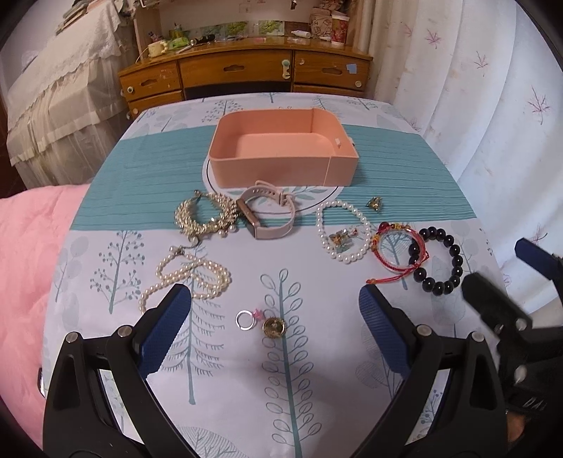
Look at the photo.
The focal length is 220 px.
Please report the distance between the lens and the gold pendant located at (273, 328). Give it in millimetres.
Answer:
It's 169 millimetres away.
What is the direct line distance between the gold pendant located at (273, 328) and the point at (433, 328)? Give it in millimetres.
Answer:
Straight line: 168 millimetres.
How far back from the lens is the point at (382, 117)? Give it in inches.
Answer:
The point at (382, 117) sits about 16.2 inches away.
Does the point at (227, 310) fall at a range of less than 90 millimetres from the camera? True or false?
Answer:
False.
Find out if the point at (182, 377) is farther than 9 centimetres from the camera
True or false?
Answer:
True.
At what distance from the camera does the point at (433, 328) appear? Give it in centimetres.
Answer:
Maybe 16.0 centimetres.
